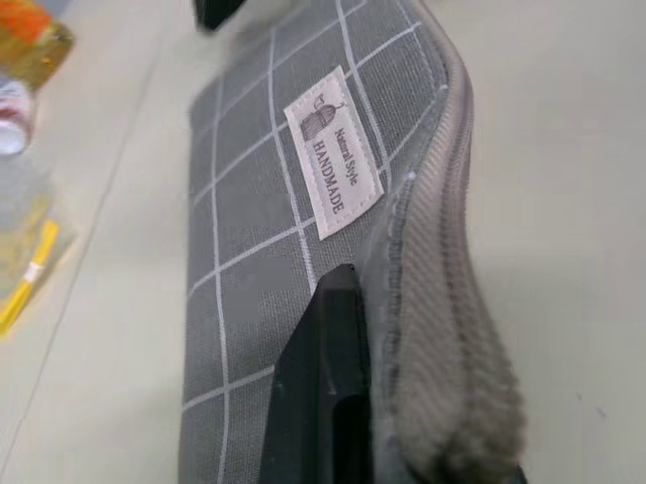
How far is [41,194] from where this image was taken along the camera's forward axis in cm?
34.1

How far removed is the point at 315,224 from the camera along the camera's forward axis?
0.408ft

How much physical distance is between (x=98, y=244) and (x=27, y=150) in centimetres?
27.5

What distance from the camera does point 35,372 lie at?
0.727 feet

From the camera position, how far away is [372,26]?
14.2 cm

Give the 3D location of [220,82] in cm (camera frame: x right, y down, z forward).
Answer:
(-5.8, -9.1, 22.3)

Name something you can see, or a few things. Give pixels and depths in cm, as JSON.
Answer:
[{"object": "white label", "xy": [333, 151], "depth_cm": 13.1}]

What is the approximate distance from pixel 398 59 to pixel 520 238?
0.07 m

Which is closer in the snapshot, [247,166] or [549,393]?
[549,393]

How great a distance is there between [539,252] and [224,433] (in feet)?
0.34

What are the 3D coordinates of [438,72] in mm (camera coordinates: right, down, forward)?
(33, -50, 114)

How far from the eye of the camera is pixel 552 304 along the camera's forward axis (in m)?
0.10

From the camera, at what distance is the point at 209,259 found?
0.15 metres

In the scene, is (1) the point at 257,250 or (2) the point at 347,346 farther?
(1) the point at 257,250

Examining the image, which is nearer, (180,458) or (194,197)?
(180,458)

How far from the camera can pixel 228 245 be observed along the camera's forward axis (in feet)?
0.49

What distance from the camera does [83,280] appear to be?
240 millimetres

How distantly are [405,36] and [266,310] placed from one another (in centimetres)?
9.8
